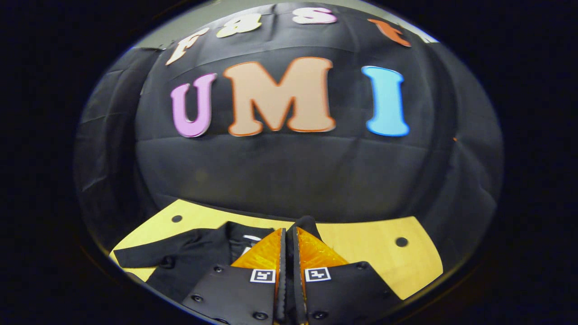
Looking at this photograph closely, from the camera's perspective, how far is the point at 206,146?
505mm

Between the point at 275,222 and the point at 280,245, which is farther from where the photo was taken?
the point at 275,222

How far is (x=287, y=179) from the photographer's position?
488mm

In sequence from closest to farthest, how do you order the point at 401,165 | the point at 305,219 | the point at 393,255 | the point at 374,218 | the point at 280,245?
the point at 280,245
the point at 305,219
the point at 393,255
the point at 401,165
the point at 374,218

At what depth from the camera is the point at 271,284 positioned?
0.164 ft

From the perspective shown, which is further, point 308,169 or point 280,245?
point 308,169

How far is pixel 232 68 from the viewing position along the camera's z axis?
1.196 feet

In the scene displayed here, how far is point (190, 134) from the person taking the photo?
0.500m

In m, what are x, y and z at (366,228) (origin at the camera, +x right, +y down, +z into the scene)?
(0.265, 0.190, 0.406)

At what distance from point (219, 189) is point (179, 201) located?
26.4 centimetres

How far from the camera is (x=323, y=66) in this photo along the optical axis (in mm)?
332

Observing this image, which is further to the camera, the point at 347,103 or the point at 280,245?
the point at 347,103

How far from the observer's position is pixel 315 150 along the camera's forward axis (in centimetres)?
44.0

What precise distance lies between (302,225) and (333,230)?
0.322 m

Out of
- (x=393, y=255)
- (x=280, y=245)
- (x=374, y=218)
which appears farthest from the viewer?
(x=374, y=218)

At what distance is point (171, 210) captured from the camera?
19.16 inches

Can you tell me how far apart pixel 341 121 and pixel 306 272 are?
44.3cm

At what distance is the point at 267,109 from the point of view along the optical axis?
1.346ft

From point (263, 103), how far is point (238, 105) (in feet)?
0.293

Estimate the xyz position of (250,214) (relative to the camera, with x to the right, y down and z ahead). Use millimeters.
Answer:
(-134, 165, 549)

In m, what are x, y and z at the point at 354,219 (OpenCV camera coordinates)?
(0.256, 0.180, 0.489)

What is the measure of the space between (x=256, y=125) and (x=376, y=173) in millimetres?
424

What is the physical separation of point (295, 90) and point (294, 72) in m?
0.077
